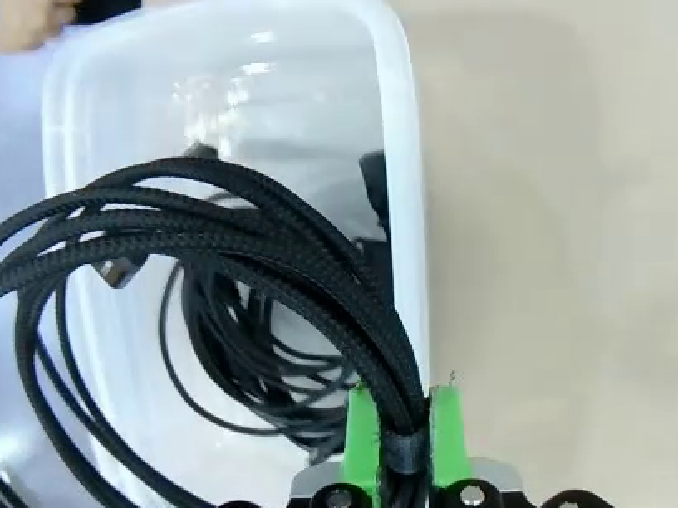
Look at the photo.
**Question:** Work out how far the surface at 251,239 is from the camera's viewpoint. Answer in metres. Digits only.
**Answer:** 0.13

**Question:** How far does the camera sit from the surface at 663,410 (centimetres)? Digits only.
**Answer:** 34

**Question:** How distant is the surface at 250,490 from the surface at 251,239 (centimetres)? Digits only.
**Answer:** 35

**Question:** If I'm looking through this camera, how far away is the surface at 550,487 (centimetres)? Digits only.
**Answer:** 37

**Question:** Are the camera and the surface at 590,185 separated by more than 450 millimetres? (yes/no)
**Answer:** no

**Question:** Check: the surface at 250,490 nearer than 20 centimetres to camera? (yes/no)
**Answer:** no

